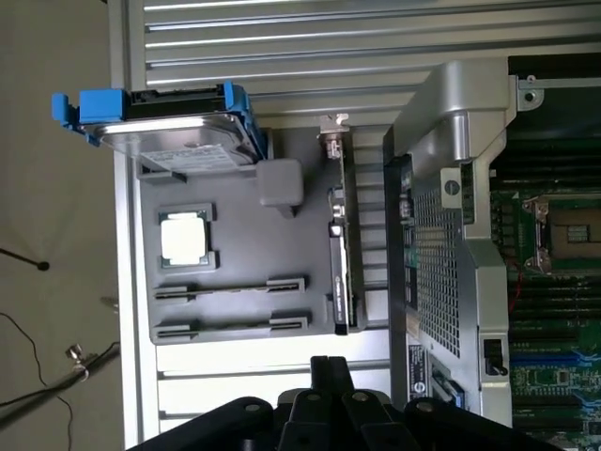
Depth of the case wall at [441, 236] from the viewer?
10.0 in.
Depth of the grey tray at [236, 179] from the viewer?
14.6 in.
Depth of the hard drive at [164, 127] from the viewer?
9.1 in.
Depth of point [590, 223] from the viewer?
13.8 in.
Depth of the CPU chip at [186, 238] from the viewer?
14.1 in.
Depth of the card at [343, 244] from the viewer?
11.4 in.
